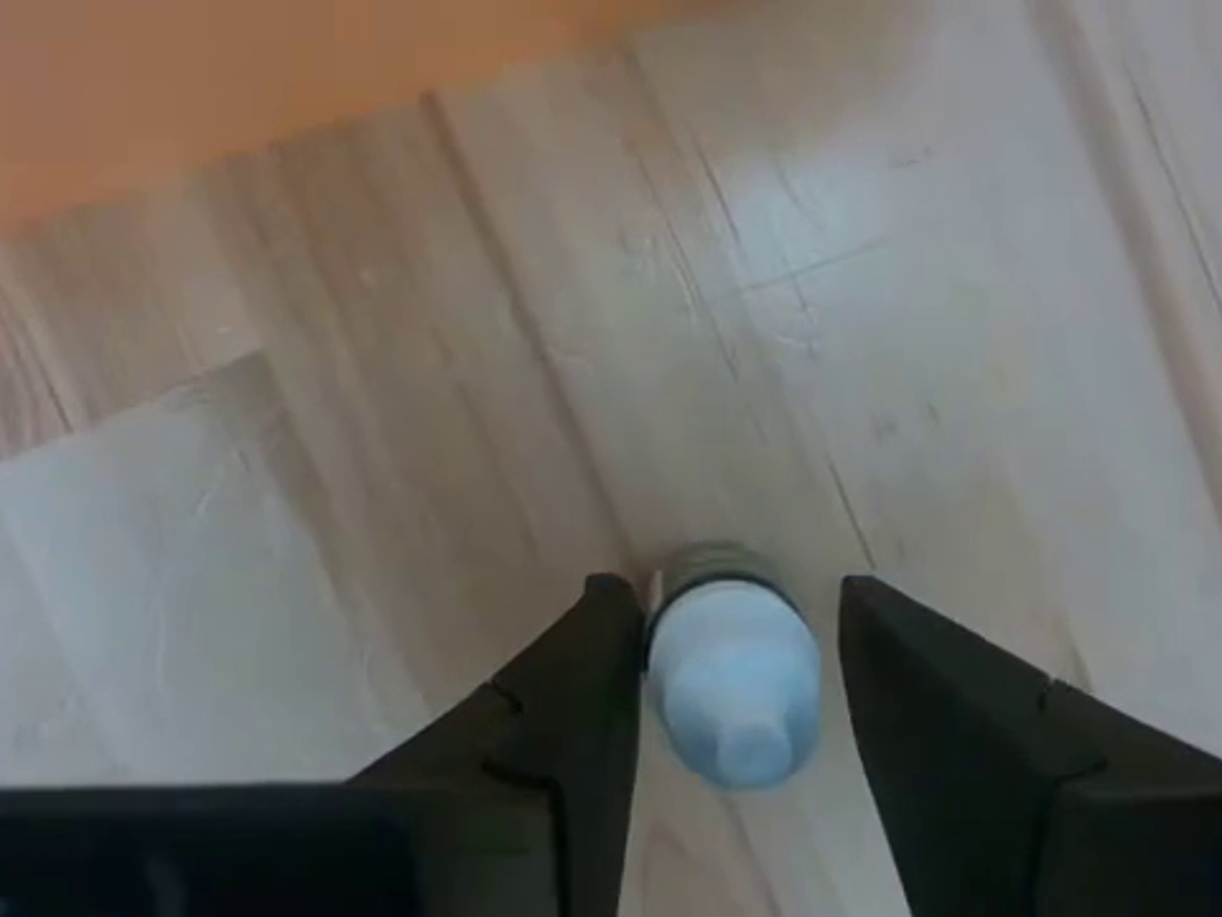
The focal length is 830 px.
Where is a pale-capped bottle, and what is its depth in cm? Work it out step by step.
Pixel: (726, 676)
Endpoints: (647, 667), (821, 667)
Size in the image = 821 - 647 = 174 px
True size ≈ 1.9 cm
Distance from the camera = focal length · true size / size in the image = 830 · 1.9 / 174 = 9.1 cm
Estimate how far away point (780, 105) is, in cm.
10.9
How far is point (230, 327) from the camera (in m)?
0.111
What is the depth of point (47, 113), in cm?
10.8
